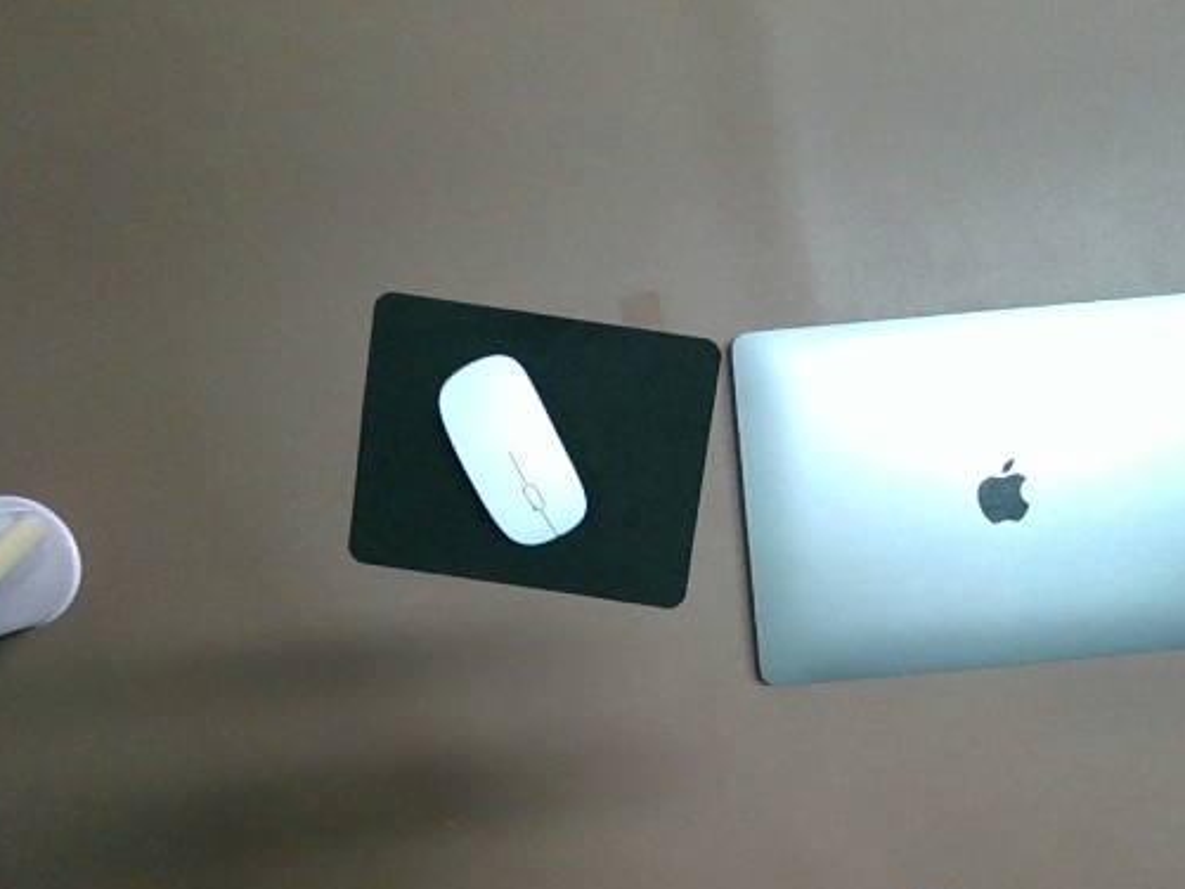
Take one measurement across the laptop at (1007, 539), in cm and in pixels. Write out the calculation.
Physical span ≈ 20.9 cm
Endpoints: (987, 313), (1018, 662)
Apparent span = √((1018 - 987)² + (662 - 313)²) = 350 px
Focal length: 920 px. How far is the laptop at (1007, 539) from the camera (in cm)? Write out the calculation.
Depth = focal length · physical span / apparent span = 920 · 20.9 / 350 = 54.9 cm
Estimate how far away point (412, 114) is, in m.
0.525
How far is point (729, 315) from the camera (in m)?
0.538
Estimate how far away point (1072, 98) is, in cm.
52.3
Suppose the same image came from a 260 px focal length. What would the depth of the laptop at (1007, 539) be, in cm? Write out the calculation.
Depth = focal length · physical span / apparent span = 260 · 20.9 / 350 = 15.5 cm
